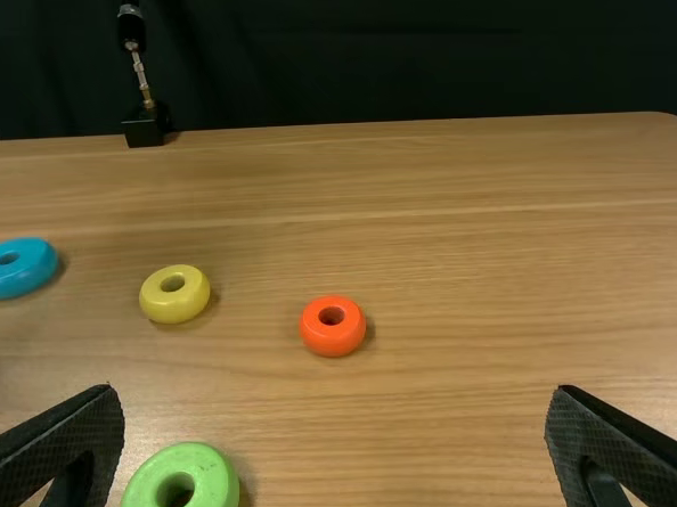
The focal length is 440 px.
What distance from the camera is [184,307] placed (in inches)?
12.01

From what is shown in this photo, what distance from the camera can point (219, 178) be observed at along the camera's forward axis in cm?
48.8

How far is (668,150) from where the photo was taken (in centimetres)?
50.7

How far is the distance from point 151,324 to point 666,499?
0.310 m

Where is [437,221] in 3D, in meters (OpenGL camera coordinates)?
(0.090, 0.029, -0.405)

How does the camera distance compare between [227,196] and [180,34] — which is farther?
[180,34]

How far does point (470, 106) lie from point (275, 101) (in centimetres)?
29.1

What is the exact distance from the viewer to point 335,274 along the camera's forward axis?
0.351 m

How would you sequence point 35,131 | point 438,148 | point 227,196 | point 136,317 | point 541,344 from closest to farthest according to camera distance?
point 541,344 < point 136,317 < point 227,196 < point 438,148 < point 35,131

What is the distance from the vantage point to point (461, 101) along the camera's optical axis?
652mm

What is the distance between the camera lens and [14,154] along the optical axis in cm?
55.8

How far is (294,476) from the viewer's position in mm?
226

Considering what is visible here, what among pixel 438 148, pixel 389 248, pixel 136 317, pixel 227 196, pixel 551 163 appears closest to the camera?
pixel 136 317

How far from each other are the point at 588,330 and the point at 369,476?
179mm

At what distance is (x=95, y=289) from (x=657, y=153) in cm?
59.5

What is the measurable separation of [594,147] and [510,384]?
38.1cm

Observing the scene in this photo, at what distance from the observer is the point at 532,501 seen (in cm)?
21.3

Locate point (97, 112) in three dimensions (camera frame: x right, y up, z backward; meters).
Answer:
(-0.377, 0.222, -0.679)

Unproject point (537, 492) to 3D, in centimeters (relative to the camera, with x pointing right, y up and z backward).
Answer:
(9.7, -11.7, -21.6)

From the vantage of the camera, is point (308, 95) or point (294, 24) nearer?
point (294, 24)

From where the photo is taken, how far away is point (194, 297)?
12.18 inches

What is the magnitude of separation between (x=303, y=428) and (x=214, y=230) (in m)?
0.219
